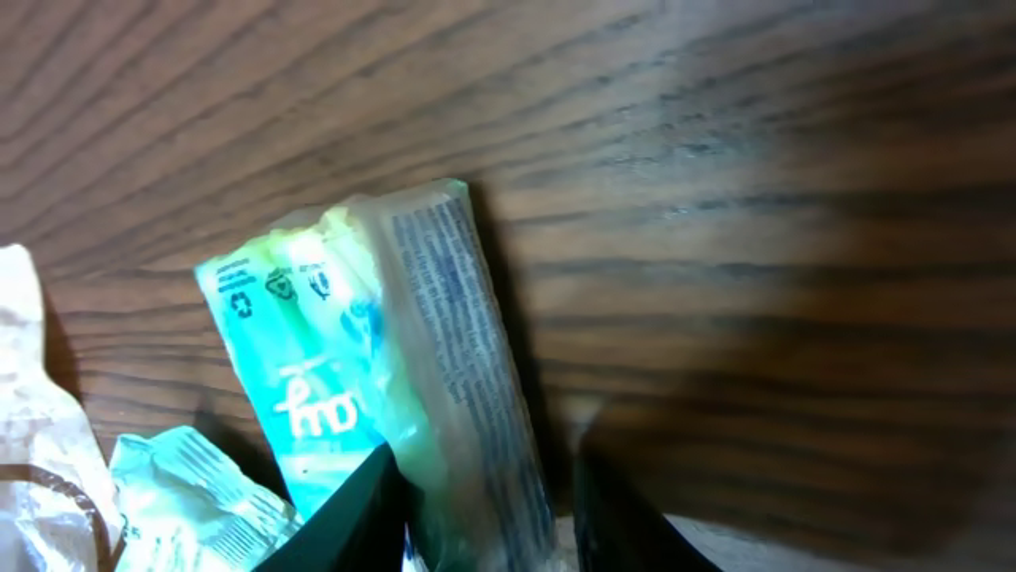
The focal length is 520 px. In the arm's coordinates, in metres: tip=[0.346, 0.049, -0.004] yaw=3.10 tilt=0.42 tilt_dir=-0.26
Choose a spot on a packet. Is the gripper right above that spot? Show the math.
Packet: at (207, 521)
Spot straight below the gripper: (502, 473)
Error right in the image ≈ -0.081 m
Error up in the image ≈ -0.037 m
Image right, in the arm's axes = (cos(yaw), sin(yaw)) = (cos(3.10), sin(3.10)) = (-0.999, 0.042)
Image up, in the arm's axes = (-sin(yaw), cos(yaw)) = (-0.042, -0.999)
Move = error right × image right + error up × image up = -0.081 × (-0.999, 0.042) + (-0.037) × (-0.042, -0.999) = (0.082, 0.034) m
Goal = tip + move = (0.346, 0.049) + (0.082, 0.034) = (0.428, 0.083) m
Length of the move = √(0.082² + 0.034²) = 0.089 m
Lined up (within 0.02 m)? 0.089 ≥ 0.02, so no
